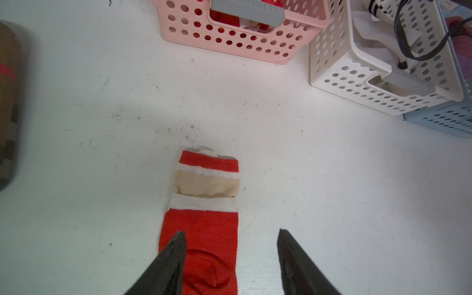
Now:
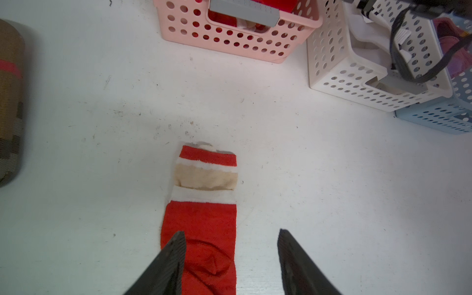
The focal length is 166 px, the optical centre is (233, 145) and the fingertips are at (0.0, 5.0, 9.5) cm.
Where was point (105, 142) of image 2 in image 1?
[103, 147]
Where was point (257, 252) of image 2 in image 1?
[259, 263]
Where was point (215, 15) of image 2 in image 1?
[218, 14]
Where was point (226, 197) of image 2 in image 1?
[227, 205]
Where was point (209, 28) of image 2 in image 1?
[211, 28]
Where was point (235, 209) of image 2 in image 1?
[236, 217]
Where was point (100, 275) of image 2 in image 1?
[95, 286]
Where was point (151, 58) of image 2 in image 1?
[151, 59]
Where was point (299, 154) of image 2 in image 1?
[304, 159]
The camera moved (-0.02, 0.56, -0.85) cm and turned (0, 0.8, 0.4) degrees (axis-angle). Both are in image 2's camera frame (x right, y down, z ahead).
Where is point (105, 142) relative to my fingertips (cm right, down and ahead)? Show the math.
Same point in image 1: (103, 147)
Lens distortion: small
With the camera's turn undone = (103, 147) rotated by (0, -0.8, -0.4) degrees = (99, 148)
Shift in x = 99 - 105 = -6 px, too small to triangulate
Estimated depth ≈ 18.4 cm
Right of the camera ≈ -14.1 cm
Down from the camera ≈ -0.2 cm
From the fingertips = (right, down, depth) - fingertips = (-14.1, -0.2, 18.4) - (0.0, 5.0, 9.5) = (-14.1, -5.2, 8.9) cm
Would closing now pinch that exact spot? no
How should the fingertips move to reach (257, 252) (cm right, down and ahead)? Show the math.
Same point in image 1: (259, 263)
Lens distortion: small, but non-square pixels can throw off triangulation
Estimated depth ≈ 20.1 cm
Right of the camera ≈ 2.9 cm
Down from the camera ≈ 12.2 cm
From the fingertips = (right, down, depth) - fingertips = (2.9, 12.2, 20.1) - (0.0, 5.0, 9.5) = (2.9, 7.2, 10.6) cm
Would closing now pinch that exact spot? no
